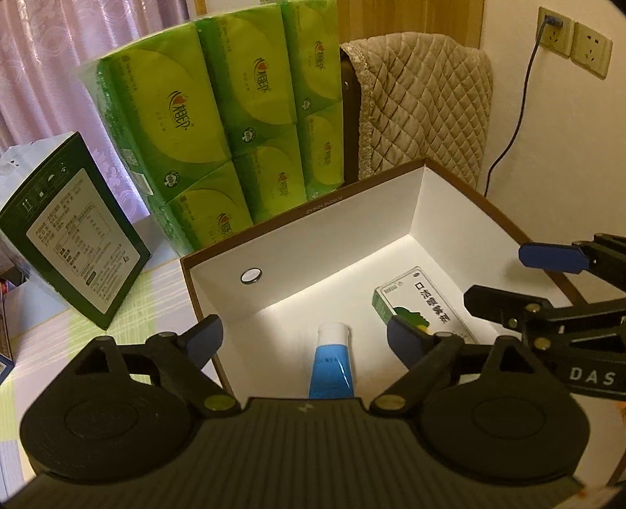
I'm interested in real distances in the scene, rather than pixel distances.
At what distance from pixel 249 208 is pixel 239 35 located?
0.591 ft

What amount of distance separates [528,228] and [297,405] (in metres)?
0.791

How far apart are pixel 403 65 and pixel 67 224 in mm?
510

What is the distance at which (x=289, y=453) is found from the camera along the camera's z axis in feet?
0.150

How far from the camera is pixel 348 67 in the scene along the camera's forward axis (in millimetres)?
344

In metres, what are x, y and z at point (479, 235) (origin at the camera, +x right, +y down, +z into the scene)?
(0.163, -0.015, 0.245)

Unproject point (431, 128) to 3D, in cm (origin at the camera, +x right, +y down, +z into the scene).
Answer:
(24.0, -23.7, 49.8)

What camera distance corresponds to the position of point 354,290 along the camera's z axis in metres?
0.312

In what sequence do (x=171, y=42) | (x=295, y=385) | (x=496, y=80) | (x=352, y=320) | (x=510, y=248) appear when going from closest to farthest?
(x=171, y=42)
(x=510, y=248)
(x=295, y=385)
(x=352, y=320)
(x=496, y=80)

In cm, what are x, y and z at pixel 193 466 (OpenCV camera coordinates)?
(-2.1, 3.9, 4.0)

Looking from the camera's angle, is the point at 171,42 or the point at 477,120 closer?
the point at 171,42

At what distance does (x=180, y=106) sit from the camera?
0.632ft

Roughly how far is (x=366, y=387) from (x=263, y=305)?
0.435ft

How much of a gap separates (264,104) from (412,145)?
1.052 ft

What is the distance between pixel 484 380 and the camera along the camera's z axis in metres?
0.061

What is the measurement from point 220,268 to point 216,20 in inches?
7.99

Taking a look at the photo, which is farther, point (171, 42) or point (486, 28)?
point (486, 28)

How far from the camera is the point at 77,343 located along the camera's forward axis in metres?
0.281

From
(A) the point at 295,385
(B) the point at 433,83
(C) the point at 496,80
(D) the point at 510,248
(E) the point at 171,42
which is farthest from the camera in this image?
(C) the point at 496,80

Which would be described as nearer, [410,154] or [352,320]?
[352,320]

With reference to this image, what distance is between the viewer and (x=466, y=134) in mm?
547

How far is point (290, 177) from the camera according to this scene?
333 millimetres

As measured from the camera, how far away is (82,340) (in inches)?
11.21
